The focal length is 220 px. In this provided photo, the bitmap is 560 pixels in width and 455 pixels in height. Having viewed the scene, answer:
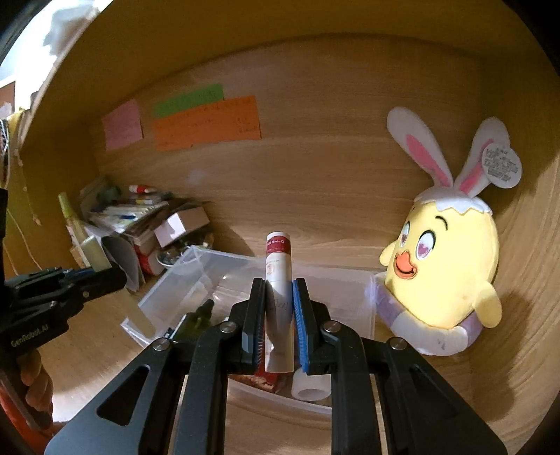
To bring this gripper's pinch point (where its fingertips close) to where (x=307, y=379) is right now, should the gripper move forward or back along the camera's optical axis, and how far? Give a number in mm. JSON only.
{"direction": "forward", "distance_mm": 34}

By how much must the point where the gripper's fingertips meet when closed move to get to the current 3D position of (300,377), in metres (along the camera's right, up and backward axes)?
(0.022, -0.099, -0.039)

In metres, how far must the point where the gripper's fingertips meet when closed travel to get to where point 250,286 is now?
0.19

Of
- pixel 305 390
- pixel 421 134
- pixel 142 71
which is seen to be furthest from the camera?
pixel 142 71

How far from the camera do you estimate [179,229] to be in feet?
1.04

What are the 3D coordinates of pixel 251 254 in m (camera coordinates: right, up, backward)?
(-0.045, -0.041, -0.398)

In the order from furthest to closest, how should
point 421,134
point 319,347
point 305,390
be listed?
point 421,134 → point 305,390 → point 319,347

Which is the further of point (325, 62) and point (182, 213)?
point (182, 213)

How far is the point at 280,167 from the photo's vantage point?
296 mm

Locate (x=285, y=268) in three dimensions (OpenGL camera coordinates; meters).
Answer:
(0.005, -0.021, -0.123)

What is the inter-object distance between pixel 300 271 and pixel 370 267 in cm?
15.0

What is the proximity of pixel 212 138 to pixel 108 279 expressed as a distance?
25.2 centimetres

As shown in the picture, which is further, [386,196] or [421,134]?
[386,196]

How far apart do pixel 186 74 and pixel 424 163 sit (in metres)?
0.35

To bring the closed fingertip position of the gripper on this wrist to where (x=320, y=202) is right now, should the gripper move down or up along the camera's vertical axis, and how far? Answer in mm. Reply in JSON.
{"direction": "up", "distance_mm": 81}

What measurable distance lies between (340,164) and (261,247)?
197 mm

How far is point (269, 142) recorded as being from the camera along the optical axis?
28.1 centimetres

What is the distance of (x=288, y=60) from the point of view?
208 mm

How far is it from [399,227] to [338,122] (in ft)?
0.57

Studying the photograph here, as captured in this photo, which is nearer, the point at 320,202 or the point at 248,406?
the point at 248,406

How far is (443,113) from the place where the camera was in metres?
0.18

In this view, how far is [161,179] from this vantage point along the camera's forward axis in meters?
0.37

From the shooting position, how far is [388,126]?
0.708ft

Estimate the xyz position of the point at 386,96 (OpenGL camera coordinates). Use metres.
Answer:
(0.135, 0.166, -0.199)

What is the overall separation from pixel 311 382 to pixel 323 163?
10.15 inches

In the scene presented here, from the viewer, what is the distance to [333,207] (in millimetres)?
304

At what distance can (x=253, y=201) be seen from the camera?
340mm
